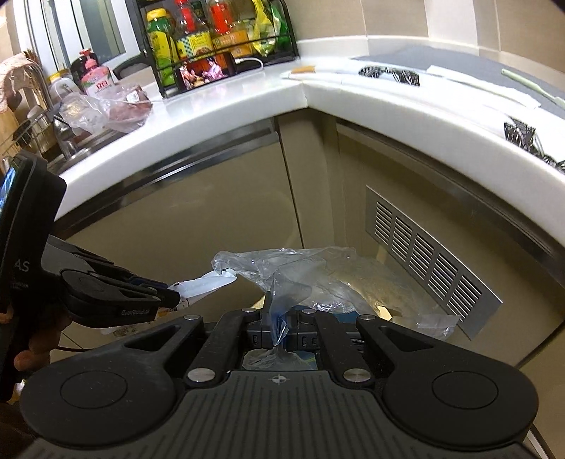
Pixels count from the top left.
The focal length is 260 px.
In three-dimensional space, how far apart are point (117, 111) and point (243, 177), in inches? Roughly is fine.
18 inches.
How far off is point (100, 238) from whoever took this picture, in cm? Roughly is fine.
34 centimeters.
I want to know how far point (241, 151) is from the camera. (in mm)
364 millimeters.
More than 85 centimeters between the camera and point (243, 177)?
No.
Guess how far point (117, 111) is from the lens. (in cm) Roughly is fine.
54 centimeters.
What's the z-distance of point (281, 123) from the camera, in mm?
363 millimeters.
